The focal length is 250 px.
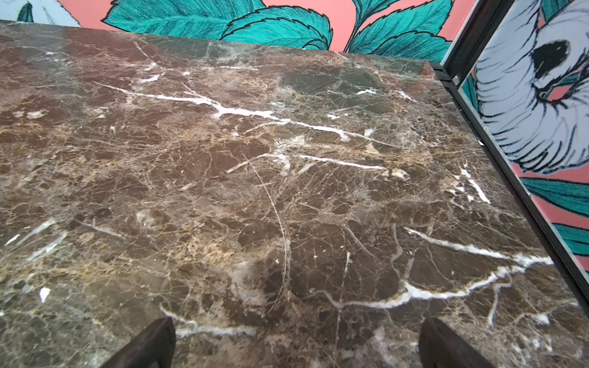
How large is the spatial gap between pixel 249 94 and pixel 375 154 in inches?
6.02

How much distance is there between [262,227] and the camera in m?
0.187

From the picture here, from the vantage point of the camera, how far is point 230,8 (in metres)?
0.360

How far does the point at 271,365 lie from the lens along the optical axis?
0.137 m

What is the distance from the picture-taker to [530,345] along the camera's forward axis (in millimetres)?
154

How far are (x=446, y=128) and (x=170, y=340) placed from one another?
0.309 meters

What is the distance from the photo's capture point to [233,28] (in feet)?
1.245

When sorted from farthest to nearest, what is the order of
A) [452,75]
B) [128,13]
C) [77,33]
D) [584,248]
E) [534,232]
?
[452,75]
[128,13]
[77,33]
[584,248]
[534,232]

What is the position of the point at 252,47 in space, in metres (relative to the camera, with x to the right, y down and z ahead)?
(-0.058, -0.176, 0.346)

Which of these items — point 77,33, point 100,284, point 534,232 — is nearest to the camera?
point 100,284

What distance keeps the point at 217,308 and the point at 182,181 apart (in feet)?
0.333

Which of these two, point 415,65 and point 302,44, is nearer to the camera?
point 415,65

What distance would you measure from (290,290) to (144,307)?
0.089 m

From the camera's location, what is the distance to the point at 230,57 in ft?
1.068

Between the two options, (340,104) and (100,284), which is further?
(340,104)

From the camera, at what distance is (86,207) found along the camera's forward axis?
184mm

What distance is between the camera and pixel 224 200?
0.651 ft

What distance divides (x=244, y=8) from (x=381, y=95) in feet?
0.755

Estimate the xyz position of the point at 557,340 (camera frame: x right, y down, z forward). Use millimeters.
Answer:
(173, 96, 158)

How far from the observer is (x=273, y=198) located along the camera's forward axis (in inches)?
8.00

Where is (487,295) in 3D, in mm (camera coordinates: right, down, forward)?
(136, 74, 171)

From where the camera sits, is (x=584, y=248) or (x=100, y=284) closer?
(x=100, y=284)

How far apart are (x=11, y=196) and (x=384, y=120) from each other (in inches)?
13.16
